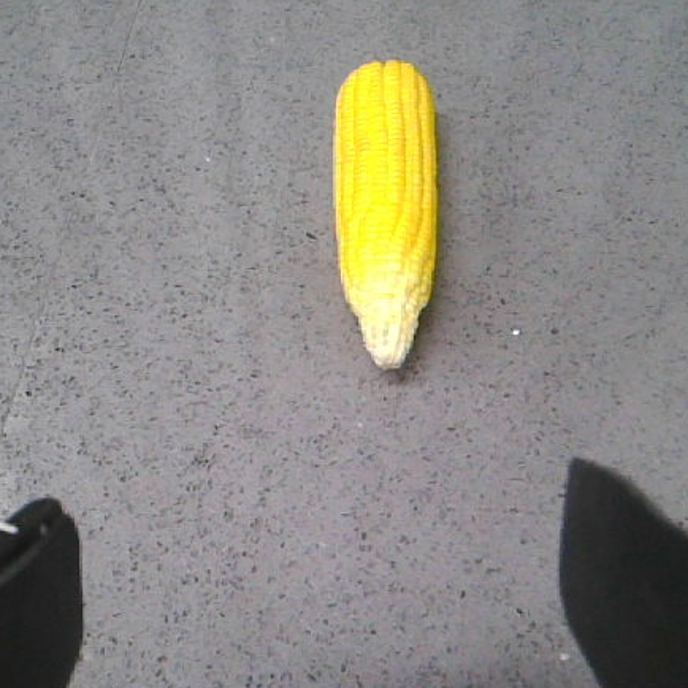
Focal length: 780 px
- What's the actual width across the corn? I need it in millimeters.
= 46
